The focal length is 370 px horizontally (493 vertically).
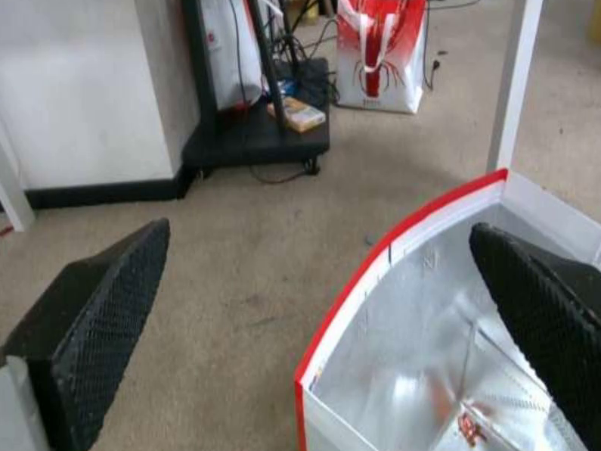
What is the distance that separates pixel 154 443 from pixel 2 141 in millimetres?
780

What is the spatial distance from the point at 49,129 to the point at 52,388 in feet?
3.436

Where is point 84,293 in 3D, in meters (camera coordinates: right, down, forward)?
(-0.046, 0.011, 0.076)

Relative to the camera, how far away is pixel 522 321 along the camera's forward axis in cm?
9.7

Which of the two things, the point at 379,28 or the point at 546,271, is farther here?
the point at 379,28

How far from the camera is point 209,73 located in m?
0.952

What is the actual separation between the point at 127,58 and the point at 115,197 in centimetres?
29.6

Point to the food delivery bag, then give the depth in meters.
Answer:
(414, 343), 0.363 meters

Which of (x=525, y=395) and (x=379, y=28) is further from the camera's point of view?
(x=379, y=28)

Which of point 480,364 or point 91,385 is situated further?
point 480,364

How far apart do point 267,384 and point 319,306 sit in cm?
15.2

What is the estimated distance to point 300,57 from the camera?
4.669 feet

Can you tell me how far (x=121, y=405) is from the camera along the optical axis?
0.558 metres

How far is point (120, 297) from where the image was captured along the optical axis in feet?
0.274

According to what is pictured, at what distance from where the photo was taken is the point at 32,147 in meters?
0.924

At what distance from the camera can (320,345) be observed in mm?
234

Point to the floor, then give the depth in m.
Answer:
(225,244), 0.816 m

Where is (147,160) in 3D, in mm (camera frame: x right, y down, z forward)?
(-396, -126, 929)

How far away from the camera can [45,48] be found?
81.4 centimetres
